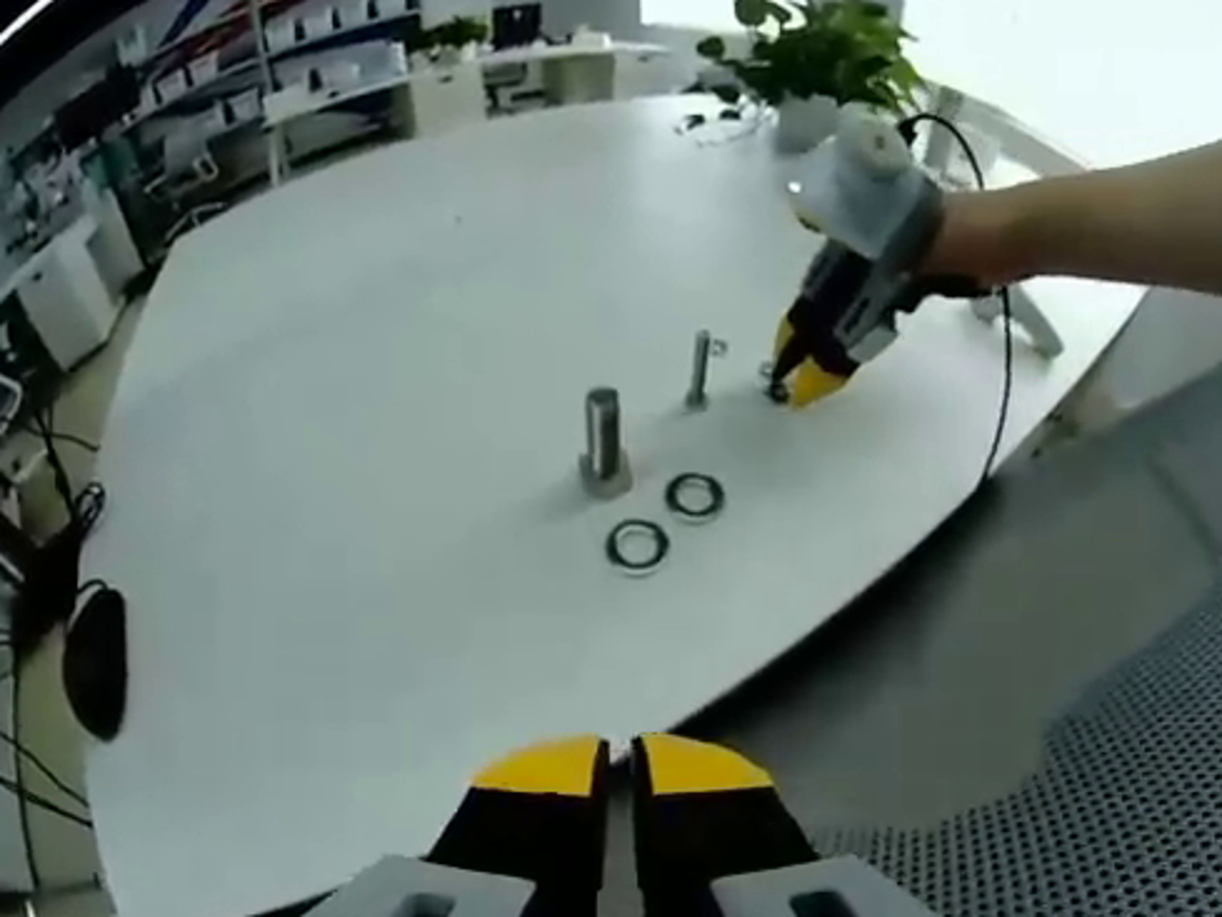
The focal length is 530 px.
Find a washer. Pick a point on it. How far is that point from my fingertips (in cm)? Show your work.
Where the fingertips would meet: at (597, 699), depth: about 12.4 cm
Washer: at (635, 528), depth: about 30.7 cm
Ahead = object depth - fingertip depth = 30.7 - 12.4 = 18.3 cm
Right of the fingertips: about 1.9 cm
Down from the fingertips: about -3.2 cm
Total distance = sqrt(ahead^2 + right^2 + down^2) = sqrt(18.3^2 + 1.9^2 + (-3.2)^2) = 18.7 cm
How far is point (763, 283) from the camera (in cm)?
47.1
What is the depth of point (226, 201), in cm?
352.5
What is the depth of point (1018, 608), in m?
0.258
